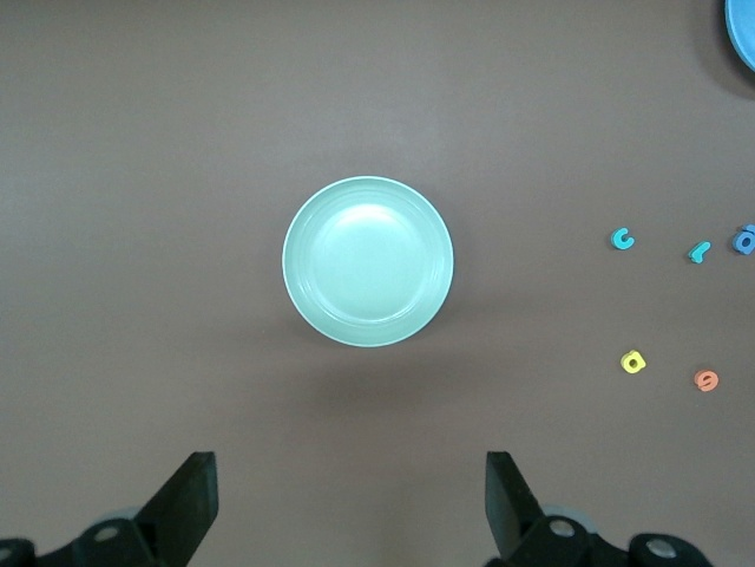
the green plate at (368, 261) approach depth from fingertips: 39.1 centimeters
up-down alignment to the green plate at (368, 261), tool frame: Up by 6.0 centimeters
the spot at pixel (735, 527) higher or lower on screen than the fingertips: Lower
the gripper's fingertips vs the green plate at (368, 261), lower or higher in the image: Lower
